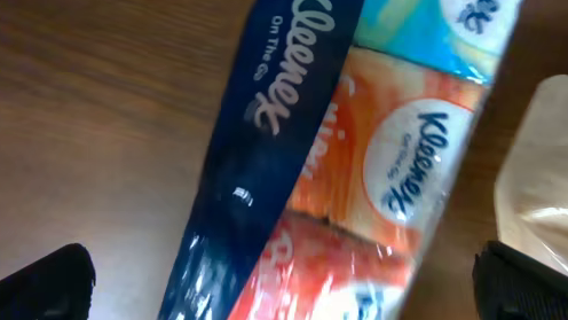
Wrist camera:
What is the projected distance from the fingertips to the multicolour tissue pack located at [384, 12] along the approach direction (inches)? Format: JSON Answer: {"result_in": 1.3}
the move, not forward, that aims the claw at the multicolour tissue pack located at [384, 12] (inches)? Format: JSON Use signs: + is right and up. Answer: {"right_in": 1.0, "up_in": 2.3}
